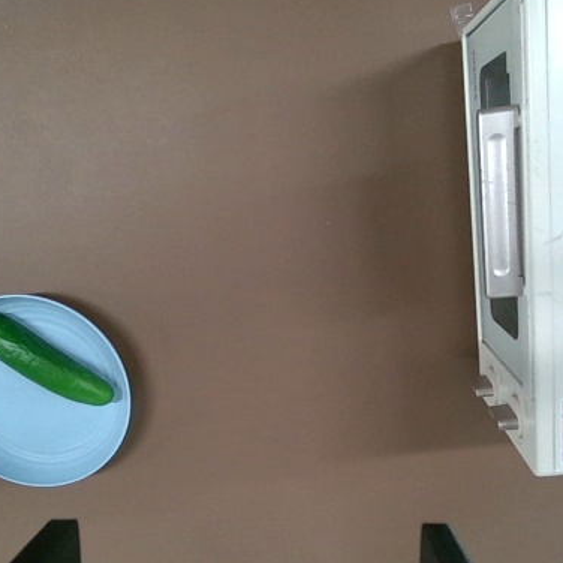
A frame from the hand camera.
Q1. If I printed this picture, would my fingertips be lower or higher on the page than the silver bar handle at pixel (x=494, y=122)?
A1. lower

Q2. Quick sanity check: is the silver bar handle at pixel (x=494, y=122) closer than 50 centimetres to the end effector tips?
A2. yep

